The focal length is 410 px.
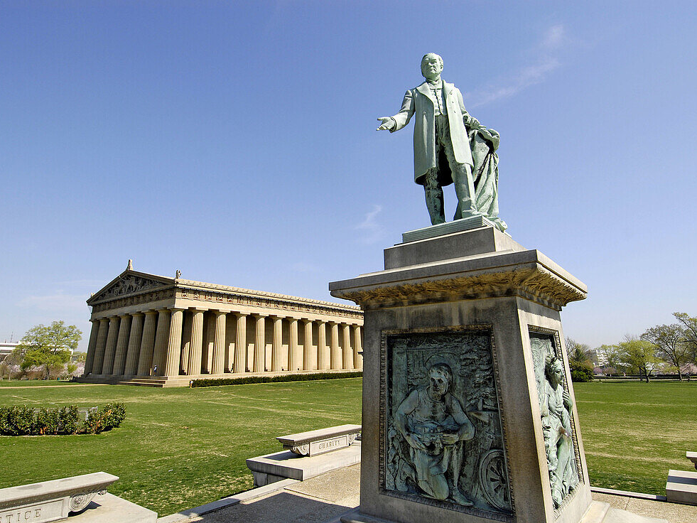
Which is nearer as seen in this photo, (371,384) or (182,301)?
(371,384)

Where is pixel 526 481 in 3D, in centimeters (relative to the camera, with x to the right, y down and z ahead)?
(156, 194, 361)

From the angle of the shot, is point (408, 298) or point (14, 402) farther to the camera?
point (14, 402)

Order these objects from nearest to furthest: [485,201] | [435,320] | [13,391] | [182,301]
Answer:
[435,320]
[485,201]
[13,391]
[182,301]

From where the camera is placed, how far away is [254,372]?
159 ft

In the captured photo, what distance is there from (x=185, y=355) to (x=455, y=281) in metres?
45.7

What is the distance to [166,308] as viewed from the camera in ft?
139

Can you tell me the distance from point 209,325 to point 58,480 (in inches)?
1753

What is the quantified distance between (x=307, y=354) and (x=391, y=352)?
50.1m

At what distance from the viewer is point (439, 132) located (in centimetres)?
556

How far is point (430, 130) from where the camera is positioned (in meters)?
5.50

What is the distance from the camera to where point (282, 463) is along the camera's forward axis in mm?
7651

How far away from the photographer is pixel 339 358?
59763 mm

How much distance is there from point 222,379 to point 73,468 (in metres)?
32.9

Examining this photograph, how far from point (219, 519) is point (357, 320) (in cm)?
5687

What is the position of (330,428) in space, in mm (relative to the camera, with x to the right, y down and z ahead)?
(-435, 3912, 9484)

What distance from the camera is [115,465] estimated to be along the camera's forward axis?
9296 mm

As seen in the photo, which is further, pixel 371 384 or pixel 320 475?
pixel 320 475

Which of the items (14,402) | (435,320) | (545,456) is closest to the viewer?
(545,456)

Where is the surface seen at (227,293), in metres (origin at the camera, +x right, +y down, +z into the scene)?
(-13.75, 3.59, 45.66)

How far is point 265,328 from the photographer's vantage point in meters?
53.3

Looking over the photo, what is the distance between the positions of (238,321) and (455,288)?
150 ft

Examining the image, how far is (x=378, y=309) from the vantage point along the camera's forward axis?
4899 millimetres
